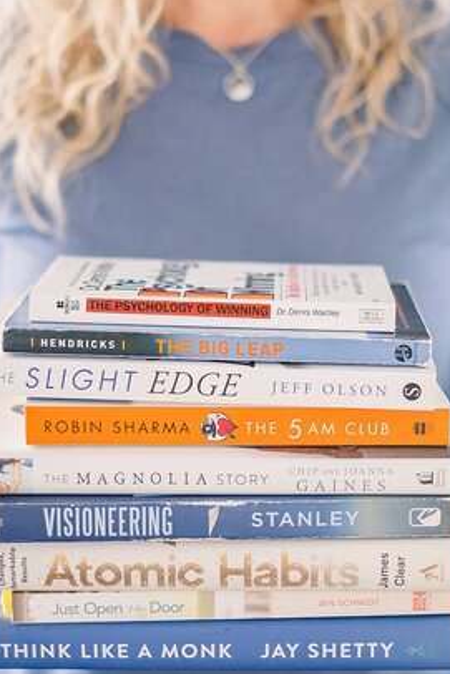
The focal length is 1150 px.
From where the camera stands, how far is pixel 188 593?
0.78m

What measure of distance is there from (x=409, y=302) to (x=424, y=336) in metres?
0.08

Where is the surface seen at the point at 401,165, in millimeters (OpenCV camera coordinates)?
(161, -158, 1053)

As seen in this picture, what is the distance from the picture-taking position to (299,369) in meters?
0.75

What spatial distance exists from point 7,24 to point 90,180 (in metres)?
0.19

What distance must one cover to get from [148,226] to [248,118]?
14 centimetres

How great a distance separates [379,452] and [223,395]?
109 millimetres

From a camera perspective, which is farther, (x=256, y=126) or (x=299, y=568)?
(x=256, y=126)

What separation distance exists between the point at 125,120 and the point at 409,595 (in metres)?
0.52

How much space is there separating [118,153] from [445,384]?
0.37 metres

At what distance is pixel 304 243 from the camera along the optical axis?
1.04 meters

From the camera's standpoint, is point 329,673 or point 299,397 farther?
point 329,673

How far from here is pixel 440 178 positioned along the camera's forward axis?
104cm

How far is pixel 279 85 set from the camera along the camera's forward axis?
106cm

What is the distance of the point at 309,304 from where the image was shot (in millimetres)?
755

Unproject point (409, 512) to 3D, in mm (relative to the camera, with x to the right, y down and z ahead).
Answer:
(121, 115, 763)

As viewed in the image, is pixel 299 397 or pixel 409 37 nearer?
pixel 299 397

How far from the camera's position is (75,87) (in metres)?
1.06

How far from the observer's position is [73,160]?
106 centimetres

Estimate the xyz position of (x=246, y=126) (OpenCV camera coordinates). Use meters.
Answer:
(0.02, -0.19, 1.05)

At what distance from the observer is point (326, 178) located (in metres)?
1.05
